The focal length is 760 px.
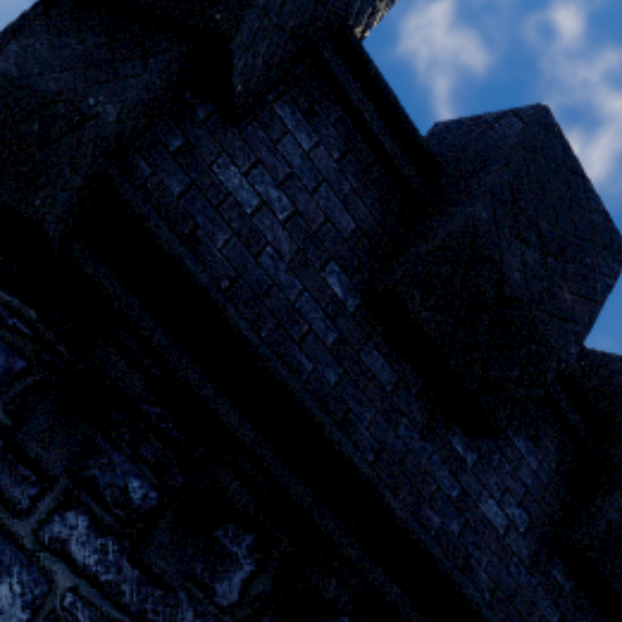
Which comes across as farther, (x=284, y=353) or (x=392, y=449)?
(x=392, y=449)

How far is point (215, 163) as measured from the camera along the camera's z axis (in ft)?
14.6

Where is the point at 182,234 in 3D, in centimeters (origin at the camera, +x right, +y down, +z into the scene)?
(-73, -41, 423)

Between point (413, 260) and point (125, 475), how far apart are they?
2.18 m

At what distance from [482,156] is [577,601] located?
11.4 feet

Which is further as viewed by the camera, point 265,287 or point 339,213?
point 339,213

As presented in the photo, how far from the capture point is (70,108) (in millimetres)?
3915

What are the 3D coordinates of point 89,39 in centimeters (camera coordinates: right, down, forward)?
(-122, -145, 424)

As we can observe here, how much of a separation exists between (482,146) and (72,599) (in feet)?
13.2

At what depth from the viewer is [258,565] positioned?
4.81 metres

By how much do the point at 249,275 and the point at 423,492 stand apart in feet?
6.31

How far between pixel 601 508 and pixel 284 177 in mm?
3447

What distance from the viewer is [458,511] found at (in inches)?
211

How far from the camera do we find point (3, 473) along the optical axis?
12.6 ft

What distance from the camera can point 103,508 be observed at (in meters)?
4.17

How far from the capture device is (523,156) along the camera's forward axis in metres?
5.39

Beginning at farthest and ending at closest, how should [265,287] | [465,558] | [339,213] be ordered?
[465,558] > [339,213] > [265,287]

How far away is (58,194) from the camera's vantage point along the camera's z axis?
371 cm

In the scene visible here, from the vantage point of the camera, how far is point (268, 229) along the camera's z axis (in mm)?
4624

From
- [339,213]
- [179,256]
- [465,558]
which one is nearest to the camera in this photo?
[179,256]

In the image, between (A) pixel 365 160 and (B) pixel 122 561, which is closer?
(B) pixel 122 561

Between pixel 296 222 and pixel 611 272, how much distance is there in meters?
2.46

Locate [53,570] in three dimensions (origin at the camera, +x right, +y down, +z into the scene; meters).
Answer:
(-1.43, 1.44, 3.92)
